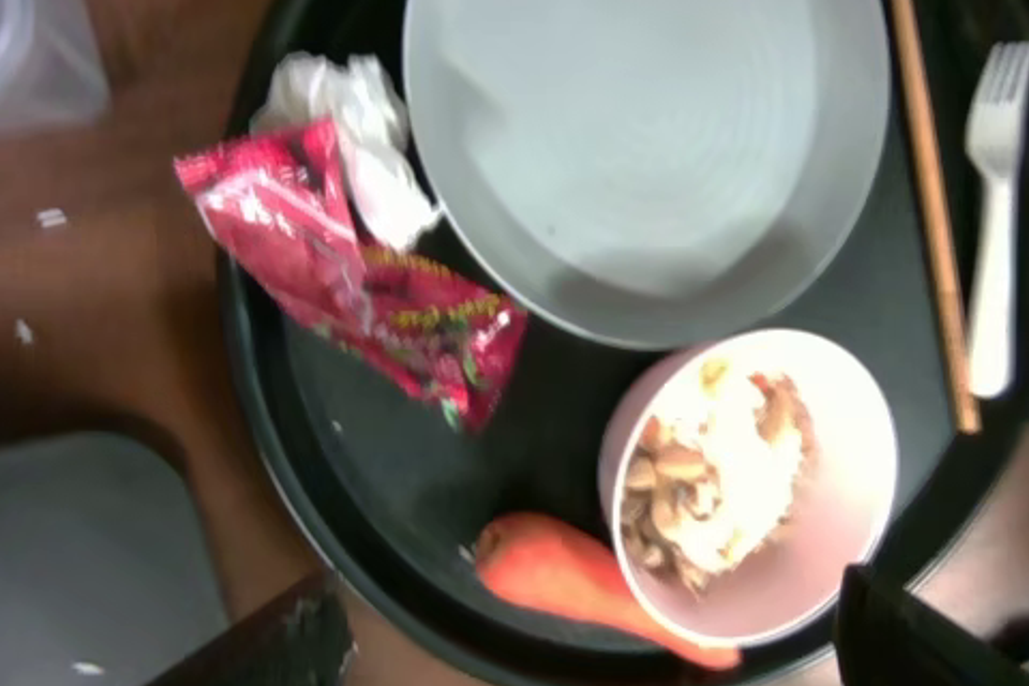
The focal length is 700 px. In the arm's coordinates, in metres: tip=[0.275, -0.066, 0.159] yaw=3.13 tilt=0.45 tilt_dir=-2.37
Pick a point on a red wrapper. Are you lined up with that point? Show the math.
Red wrapper: pixel (436, 329)
Where the gripper would land: (456, 397)
Error right in the picture ≈ -0.005 m
Error up in the picture ≈ 0.022 m
Picture right, in the arm's axes = (cos(yaw), sin(yaw)) = (cos(3.13), sin(3.13)) = (-1.000, 0.012)
Picture up, in the arm's axes = (-sin(yaw), cos(yaw)) = (-0.012, -1.000)
Move = error right × picture right + error up × picture up = -0.005 × (-1.000, 0.012) + 0.022 × (-0.012, -1.000) = (0.005, -0.022) m
New position = tip + move = (0.275, -0.066) + (0.005, -0.022) = (0.280, -0.088) m
Length of the move = √(0.005² + (-0.022)²) = 0.023 m
Lined up (within 0.02 m)? 0.023 ≥ 0.02, so no
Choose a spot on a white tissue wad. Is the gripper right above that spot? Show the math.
White tissue wad: pixel (322, 88)
Where the gripper would land: (456, 397)
Error right in the picture ≈ -0.037 m
Error up in the picture ≈ 0.093 m
Picture right, in the arm's axes = (cos(yaw), sin(yaw)) = (cos(3.13), sin(3.13)) = (-1.000, 0.012)
Picture up, in the arm's axes = (-sin(yaw), cos(yaw)) = (-0.012, -1.000)
Move = error right × picture right + error up × picture up = -0.037 × (-1.000, 0.012) + 0.093 × (-0.012, -1.000) = (0.036, -0.093) m
New position = tip + move = (0.275, -0.066) + (0.036, -0.093) = (0.311, -0.159) m
Length of the move = √(0.036² + (-0.093)²) = 0.100 m
Lined up (within 0.02 m)? 0.100 ≥ 0.02, so no
